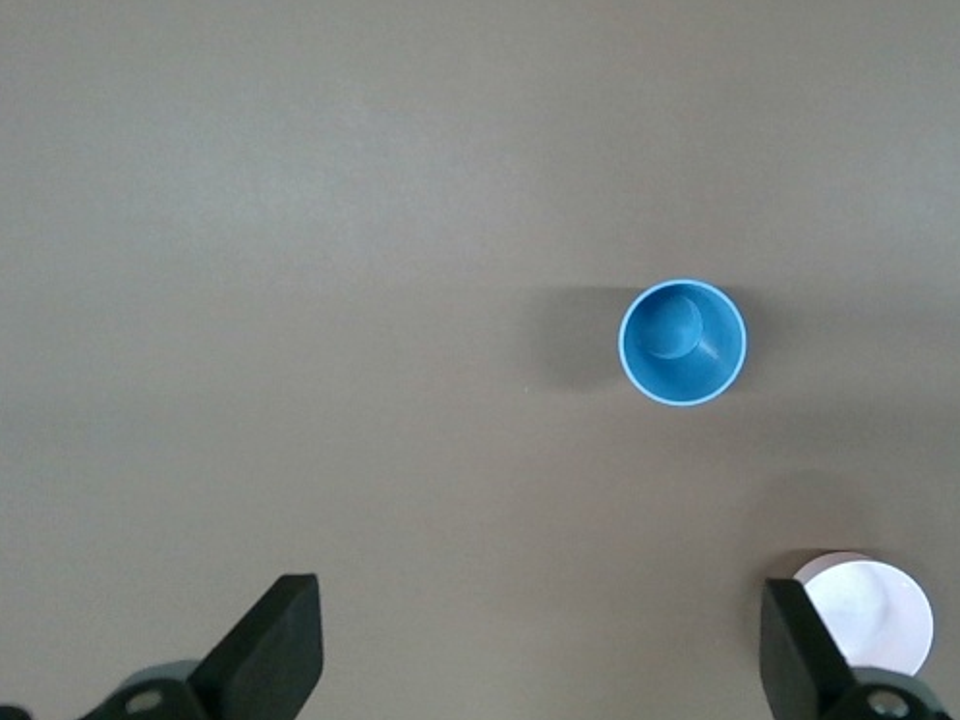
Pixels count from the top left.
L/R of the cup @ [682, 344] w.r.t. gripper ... right
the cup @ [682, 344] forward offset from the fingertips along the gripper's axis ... 43.1 cm
